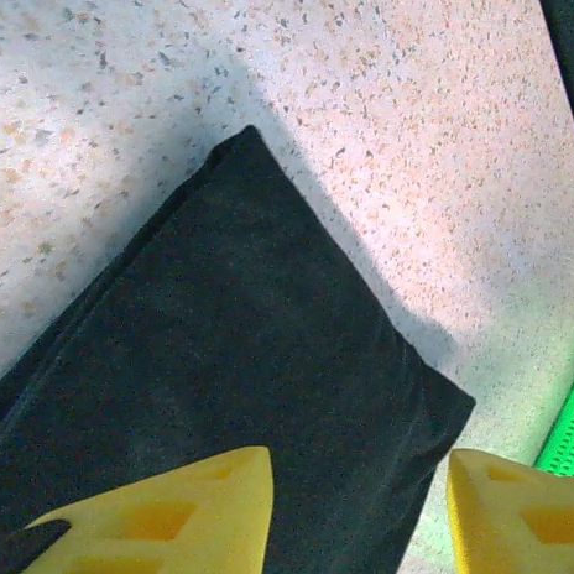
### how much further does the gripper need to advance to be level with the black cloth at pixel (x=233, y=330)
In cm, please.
About 10.0 cm

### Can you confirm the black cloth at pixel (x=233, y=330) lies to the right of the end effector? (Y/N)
N

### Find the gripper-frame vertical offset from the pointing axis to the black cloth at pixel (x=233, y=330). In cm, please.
2.9 cm down

